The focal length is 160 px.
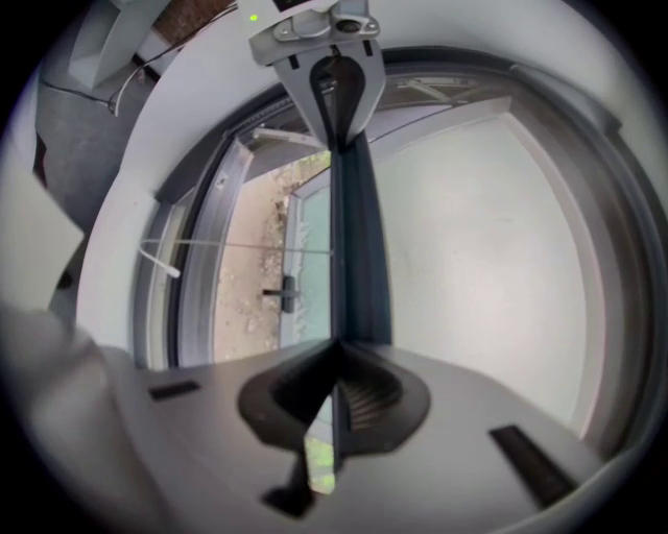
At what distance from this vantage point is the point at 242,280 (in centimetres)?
131.2

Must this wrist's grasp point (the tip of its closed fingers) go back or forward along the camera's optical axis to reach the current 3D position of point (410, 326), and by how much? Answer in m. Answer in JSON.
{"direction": "forward", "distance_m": 0.172}

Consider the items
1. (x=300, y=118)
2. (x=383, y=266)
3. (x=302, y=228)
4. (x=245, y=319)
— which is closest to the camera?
(x=383, y=266)

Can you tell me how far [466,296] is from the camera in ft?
0.752

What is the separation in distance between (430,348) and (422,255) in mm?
183

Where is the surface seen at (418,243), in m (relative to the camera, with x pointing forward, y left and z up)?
(0.305, -0.169, 0.039)

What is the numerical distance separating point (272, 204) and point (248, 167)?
1.460m

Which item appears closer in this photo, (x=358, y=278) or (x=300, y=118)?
(x=358, y=278)

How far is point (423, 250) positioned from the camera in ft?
0.969

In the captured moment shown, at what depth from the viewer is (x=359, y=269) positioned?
0.392ft

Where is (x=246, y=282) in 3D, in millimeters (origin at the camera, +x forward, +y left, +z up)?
(1351, 843, -187)

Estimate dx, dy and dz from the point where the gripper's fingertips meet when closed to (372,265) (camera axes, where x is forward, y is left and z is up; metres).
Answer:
(0.011, -0.034, 0.051)

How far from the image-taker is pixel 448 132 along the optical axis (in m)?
0.289

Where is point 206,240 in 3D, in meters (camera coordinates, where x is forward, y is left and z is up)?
(0.289, 0.291, 0.049)

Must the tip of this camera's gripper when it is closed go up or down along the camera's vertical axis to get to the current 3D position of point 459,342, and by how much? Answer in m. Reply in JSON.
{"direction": "down", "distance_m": 0.089}

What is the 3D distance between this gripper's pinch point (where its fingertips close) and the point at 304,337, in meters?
0.390

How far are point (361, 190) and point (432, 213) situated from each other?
0.797ft

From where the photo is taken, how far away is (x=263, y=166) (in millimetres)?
529

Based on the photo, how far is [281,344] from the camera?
1.427 ft

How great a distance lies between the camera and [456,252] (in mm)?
254

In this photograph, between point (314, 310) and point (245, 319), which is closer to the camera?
point (314, 310)

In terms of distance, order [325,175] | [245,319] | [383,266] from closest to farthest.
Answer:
[383,266] → [325,175] → [245,319]

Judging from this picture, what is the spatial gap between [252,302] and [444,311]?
1542 mm

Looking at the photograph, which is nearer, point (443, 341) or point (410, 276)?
point (443, 341)

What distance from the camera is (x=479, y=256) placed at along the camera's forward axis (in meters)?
0.226

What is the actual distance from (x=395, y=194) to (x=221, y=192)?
0.437 m

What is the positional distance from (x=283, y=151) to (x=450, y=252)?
572 mm
